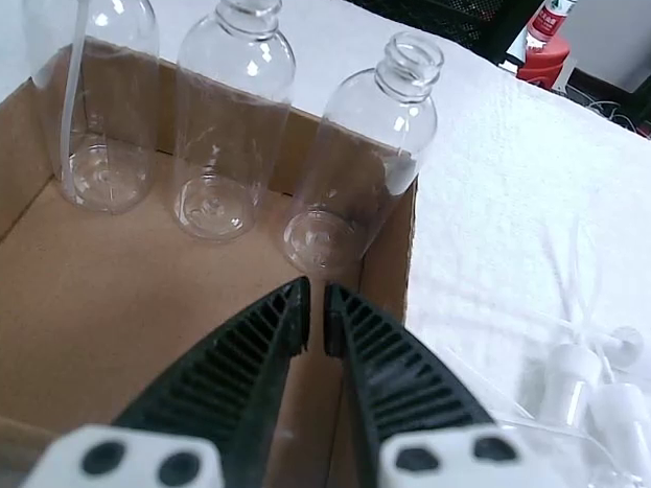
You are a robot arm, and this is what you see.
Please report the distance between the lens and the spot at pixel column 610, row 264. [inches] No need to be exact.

12 inches

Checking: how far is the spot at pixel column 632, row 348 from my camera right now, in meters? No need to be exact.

0.26 meters

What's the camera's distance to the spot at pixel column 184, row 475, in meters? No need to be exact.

0.07 meters

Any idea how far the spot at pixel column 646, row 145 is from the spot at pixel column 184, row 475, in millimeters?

498 millimeters

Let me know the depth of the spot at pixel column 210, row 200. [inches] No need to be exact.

9 inches

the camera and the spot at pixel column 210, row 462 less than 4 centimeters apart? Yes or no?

No

